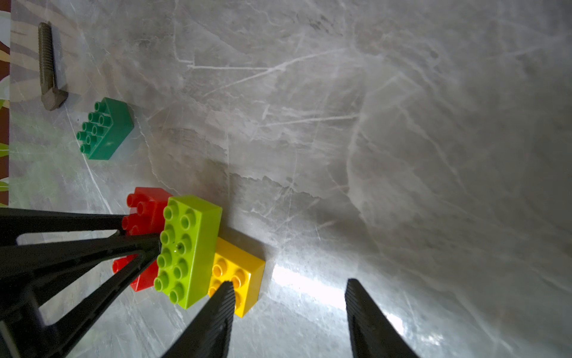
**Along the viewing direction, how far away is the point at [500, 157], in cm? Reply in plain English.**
In camera coordinates, the point at [500, 157] has a depth of 9.5cm.

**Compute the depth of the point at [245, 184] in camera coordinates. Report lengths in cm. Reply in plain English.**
The point at [245, 184] has a depth from the camera of 15.6cm.

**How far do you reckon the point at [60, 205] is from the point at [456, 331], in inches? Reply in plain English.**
The real-world distance between the point at [60, 205] and the point at [456, 331] is approximately 18.4in.

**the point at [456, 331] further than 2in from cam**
Yes

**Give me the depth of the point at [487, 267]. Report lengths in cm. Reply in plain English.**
The estimated depth of the point at [487, 267] from the camera is 9.8cm.

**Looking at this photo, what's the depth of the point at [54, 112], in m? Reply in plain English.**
The distance from the camera to the point at [54, 112] is 0.301m.

